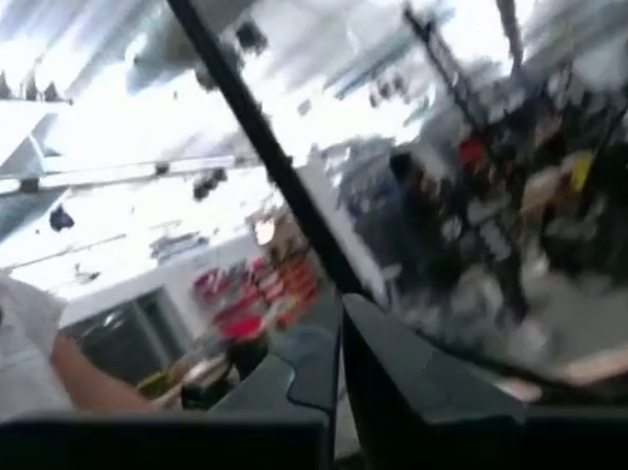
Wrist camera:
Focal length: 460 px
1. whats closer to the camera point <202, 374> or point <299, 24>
point <202, 374>
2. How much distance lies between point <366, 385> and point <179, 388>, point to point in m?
3.110 m
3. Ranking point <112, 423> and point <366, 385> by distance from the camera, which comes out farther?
point <366, 385>
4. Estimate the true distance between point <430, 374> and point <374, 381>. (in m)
0.015 m
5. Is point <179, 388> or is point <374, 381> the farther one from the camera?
point <179, 388>
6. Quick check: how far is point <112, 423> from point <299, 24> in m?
4.065 m
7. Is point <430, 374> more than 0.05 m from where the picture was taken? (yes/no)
yes
